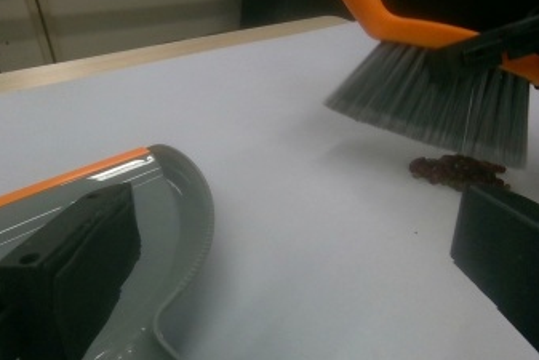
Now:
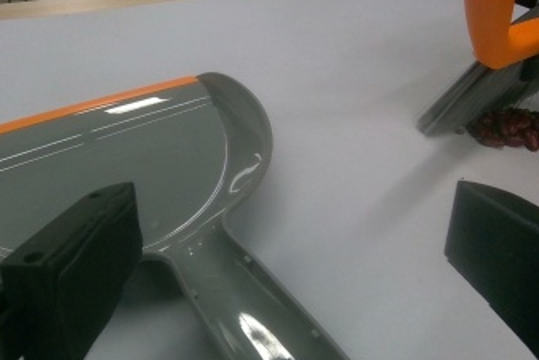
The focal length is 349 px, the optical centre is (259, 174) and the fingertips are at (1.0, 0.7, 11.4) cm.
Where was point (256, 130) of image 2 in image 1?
[201, 205]
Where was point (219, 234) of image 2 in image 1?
[150, 340]
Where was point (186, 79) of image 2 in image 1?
[138, 150]
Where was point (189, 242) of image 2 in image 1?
[118, 349]
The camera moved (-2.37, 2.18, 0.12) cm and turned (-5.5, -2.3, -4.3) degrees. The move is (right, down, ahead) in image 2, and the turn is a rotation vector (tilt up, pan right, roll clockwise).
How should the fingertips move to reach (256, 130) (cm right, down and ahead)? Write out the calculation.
Match in image 1: (201, 205)
Lens distortion: small
With the camera's turn undone = (201, 205) rotated by (5.5, 2.3, 4.3) degrees = (215, 167)
Shift in x = 215 − 256 = -41 px
Pixels from centre = 215 − 259 = -44 px
Depth = (focal length × move right − pixels from centre × move ahead) / shift = (349 × (-2.37) − (-44) × 0.12) / (-41) = (-827.13 − (-5.28)) / (-41) = -821.85 / (-41) = 20.0 cm
Right of the camera = (x − centre x) × depth / focal length = (256 − 259) × 20.0 / 349 = -0.2 cm
Down from the camera = (y − centre y) × depth / focal length = (130 − 174) × 20.0 / 349 = -2.5 cm
Offset = (right, down, depth) − fingertips = (-0.2, -2.5, 20.0) − (1.0, 0.7, 11.4) = (-1.2, -3.2, 8.6) cm
Would closing now pinch that exact spot? no
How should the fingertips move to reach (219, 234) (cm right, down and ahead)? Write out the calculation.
Match in image 1: (150, 340)
Lens distortion: small
With the camera's turn undone = (150, 340) rotated by (5.5, 2.3, 4.3) degrees = (159, 291)
Shift in x = 159 − 219 = -60 px
Pixels from centre = 159 − 259 = -100 px
Depth = (focal length × move right − pixels from centre × move ahead) / shift = (349 × (-2.37) − (-100) × 0.12) / (-60) = (-827.13 − (-12)) / (-60) = -815.13 / (-60) = 13.6 cm
Right of the camera = (x − centre x) × depth / focal length = (219 − 259) × 13.6 / 349 = -1.6 cm
Down from the camera = (y − centre y) × depth / focal length = (234 − 174) × 13.6 / 349 = 2.3 cm
Offset = (right, down, depth) − fingertips = (-1.6, 2.3, 13.6) − (1.0, 0.7, 11.4) = (-2.6, 1.6, 2.2) cm
Would closing now pinch that exact spot? no
